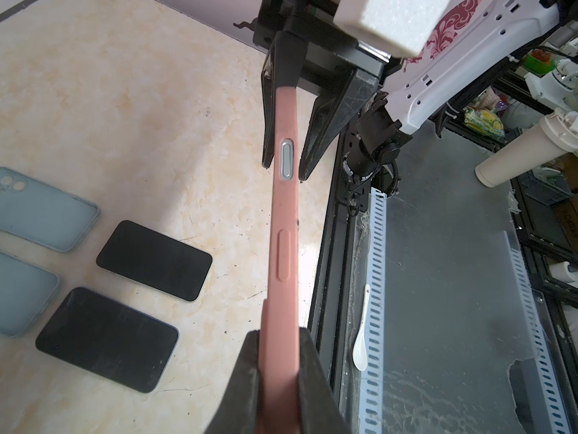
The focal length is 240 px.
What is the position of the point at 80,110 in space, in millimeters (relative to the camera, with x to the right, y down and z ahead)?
(-368, -176, 397)

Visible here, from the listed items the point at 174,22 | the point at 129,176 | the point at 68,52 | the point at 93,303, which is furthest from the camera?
the point at 174,22

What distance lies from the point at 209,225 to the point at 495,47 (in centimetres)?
45.5

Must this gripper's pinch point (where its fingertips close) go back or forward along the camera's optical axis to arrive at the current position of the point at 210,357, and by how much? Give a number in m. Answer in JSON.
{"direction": "forward", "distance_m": 0.230}

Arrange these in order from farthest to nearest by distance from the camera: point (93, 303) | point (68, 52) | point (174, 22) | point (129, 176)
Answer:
point (174, 22) > point (68, 52) > point (129, 176) > point (93, 303)

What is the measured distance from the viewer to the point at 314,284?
42.0 centimetres

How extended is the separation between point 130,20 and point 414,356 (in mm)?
859

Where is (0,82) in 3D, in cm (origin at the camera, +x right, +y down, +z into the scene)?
(-48.7, -21.1, 36.9)

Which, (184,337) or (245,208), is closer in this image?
(184,337)

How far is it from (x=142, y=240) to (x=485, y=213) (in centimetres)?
76.4

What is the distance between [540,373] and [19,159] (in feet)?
3.128

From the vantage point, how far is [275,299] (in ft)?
0.260

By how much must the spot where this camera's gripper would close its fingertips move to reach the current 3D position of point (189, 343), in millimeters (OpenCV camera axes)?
(-127, 111, 228)

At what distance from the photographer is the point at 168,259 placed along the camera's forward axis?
1.139 ft

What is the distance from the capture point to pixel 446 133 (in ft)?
2.402

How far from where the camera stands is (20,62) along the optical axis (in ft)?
1.292

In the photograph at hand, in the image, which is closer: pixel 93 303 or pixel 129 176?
pixel 93 303

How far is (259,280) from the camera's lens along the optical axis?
38.8 centimetres

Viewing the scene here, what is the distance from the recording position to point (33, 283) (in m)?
0.288

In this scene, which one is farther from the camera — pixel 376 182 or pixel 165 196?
pixel 376 182

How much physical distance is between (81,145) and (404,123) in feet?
1.730

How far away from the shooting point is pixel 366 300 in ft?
1.393

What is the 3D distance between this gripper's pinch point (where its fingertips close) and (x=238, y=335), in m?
0.283

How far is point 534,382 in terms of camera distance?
0.481 m

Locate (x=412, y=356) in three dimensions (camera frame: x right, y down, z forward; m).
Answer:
(0.200, 0.212, 0.420)

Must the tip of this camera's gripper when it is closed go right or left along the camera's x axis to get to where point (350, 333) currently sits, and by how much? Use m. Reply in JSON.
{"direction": "right", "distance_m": 0.103}

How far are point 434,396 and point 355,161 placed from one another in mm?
394
